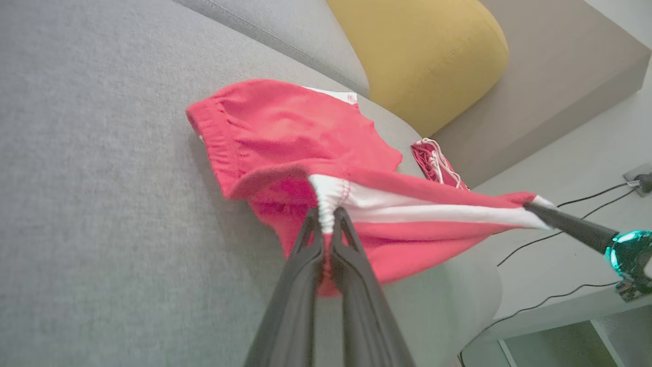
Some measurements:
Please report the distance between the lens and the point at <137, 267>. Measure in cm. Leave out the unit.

12.9

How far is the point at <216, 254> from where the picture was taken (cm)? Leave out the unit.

15.7

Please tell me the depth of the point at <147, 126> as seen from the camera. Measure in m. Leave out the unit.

0.168

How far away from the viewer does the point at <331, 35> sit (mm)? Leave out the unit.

680

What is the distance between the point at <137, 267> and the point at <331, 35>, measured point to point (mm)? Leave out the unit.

738

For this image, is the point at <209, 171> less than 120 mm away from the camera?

no

